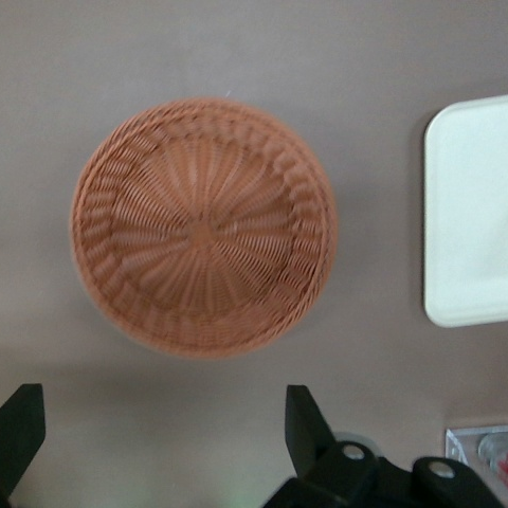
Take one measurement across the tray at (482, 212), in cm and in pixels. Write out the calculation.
Real size ≈ 27.0 cm
Edge pixels: (478, 100), (478, 324)
Size in the image = 324 − 100 = 224 px
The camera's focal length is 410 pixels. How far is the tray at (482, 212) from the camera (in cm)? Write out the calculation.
Distance = focal length × real size ÷ size in the image = 410 × 27.0 ÷ 224 = 49.4 cm
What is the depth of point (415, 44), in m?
0.43
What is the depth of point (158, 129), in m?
0.43
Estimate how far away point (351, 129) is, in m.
0.46
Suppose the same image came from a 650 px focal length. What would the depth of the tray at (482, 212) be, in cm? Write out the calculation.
Distance = focal length × real size ÷ size in the image = 650 × 27.0 ÷ 224 = 78.3 cm
